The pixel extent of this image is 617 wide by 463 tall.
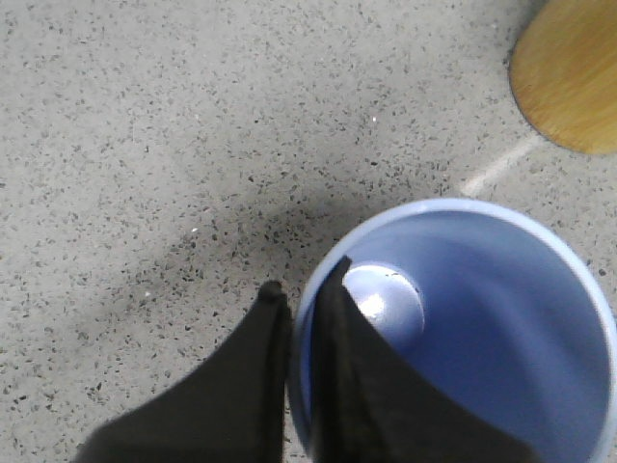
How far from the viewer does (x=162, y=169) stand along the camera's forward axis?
232mm

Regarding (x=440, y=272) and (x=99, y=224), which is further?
(x=99, y=224)

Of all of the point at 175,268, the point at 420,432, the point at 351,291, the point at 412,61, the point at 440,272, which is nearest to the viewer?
the point at 420,432

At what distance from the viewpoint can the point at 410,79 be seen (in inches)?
9.58

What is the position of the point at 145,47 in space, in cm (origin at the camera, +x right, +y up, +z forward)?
(-8.4, 8.3, 24.4)

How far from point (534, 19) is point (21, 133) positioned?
0.837ft

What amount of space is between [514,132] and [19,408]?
0.870ft

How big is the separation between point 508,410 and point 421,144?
0.14m

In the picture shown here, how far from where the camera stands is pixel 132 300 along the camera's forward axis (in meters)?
0.22

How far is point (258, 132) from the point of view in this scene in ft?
0.78

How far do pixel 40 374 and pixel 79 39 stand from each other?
16.4 cm

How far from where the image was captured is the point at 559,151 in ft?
0.78

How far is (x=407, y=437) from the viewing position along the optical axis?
6.1cm

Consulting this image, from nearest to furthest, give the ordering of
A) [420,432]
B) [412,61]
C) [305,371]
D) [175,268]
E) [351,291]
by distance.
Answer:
[420,432] < [305,371] < [351,291] < [175,268] < [412,61]

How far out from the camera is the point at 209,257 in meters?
0.23

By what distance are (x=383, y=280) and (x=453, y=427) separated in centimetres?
13.1

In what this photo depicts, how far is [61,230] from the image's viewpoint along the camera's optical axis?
0.23m

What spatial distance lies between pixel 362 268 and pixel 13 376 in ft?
0.54

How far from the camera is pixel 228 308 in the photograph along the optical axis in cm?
22.0

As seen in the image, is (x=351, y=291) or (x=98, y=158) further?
(x=98, y=158)

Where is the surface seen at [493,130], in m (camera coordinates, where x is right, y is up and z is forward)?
(0.092, 0.040, 0.239)

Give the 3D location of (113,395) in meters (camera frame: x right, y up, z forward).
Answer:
(-0.087, -0.083, 0.212)

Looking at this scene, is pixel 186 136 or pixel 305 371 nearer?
pixel 305 371
